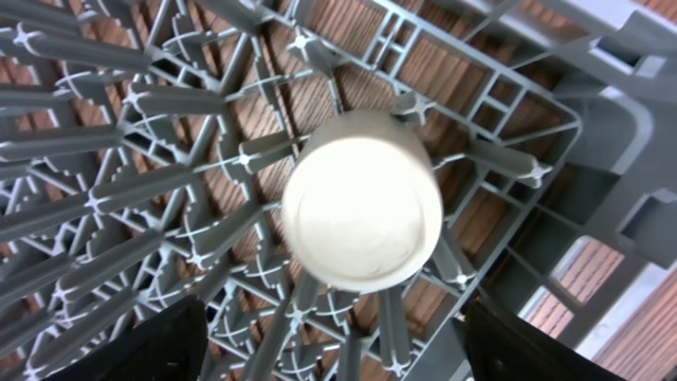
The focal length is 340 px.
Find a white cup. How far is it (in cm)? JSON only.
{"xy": [363, 201], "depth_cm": 11.8}
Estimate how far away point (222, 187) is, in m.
0.244
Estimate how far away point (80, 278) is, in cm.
18.7
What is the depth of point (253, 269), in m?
0.241
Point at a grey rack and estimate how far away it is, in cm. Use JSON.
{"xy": [159, 106], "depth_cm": 17.1}
